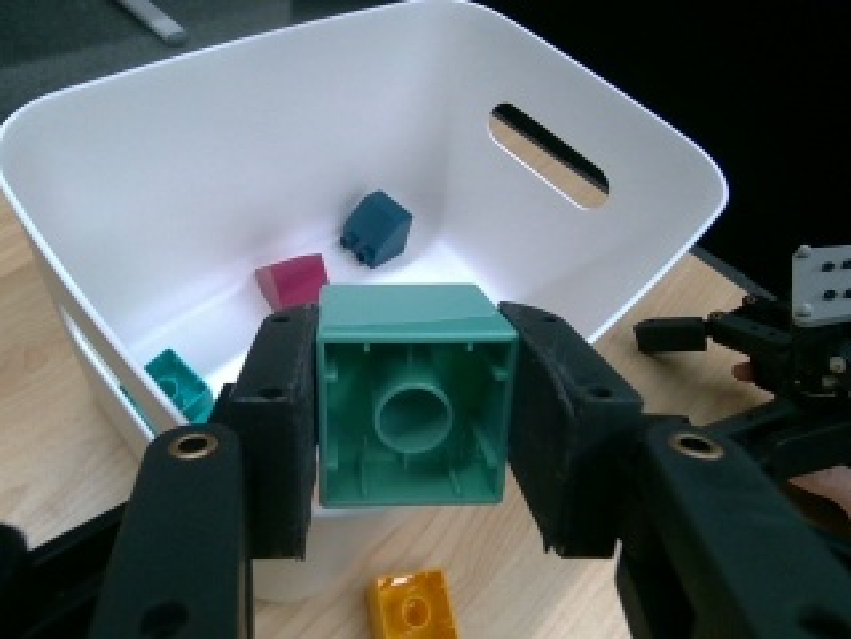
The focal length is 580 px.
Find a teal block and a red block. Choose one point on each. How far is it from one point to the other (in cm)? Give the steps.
Teal block: at (416, 339), depth ≈ 8.9 cm
Red block: at (293, 278), depth ≈ 32.1 cm
Offset across the image ≈ 5.0 cm
Depth offset = 32.1 − 8.9 = 23.2 cm
Straight-line distance = √(offset across the image² + depth offset²) = √(5.0² + 23.2²) = 23.7 cm
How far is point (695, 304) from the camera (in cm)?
42.0
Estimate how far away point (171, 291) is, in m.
0.31
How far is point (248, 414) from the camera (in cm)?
7.4
